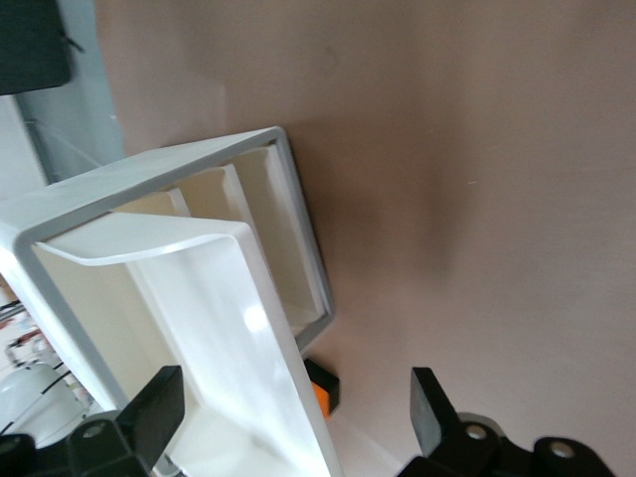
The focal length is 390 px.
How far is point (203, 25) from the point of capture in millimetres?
480

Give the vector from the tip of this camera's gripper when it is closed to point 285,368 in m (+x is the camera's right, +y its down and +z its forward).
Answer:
(-0.011, 0.013, 0.068)

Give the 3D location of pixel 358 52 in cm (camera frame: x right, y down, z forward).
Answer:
(3.5, -18.0, 36.1)

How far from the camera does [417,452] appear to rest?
584mm

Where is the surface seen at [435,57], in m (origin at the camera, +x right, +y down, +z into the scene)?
(0.095, -0.155, 0.318)

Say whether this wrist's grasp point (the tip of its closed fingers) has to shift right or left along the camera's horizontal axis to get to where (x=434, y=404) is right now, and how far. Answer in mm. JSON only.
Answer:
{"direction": "right", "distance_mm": 46}

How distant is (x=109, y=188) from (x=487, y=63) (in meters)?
0.34

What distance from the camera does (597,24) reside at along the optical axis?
0.807 feet

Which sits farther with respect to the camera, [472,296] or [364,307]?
[364,307]

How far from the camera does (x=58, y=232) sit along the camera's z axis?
11.59 inches

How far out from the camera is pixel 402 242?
42.6 cm

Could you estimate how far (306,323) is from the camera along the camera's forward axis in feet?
1.80

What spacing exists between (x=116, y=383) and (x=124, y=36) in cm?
54.1

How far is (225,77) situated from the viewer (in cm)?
49.5

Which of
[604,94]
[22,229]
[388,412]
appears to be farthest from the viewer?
[388,412]

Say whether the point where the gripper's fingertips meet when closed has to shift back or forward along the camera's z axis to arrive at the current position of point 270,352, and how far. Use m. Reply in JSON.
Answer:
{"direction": "forward", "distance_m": 0.073}

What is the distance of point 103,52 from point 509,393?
2.666 feet

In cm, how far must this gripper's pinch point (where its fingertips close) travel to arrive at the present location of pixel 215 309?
13.1

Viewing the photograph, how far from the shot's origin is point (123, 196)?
331 millimetres

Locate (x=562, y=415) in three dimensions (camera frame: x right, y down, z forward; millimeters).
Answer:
(247, 177, 390)

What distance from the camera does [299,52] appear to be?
1.325 ft

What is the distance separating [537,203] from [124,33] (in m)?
0.64

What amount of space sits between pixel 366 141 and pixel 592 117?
0.20 m

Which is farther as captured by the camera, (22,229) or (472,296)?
(472,296)

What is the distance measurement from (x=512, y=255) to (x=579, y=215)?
0.07m

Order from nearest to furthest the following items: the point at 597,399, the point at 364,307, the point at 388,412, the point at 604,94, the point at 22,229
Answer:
the point at 604,94 → the point at 22,229 → the point at 597,399 → the point at 364,307 → the point at 388,412
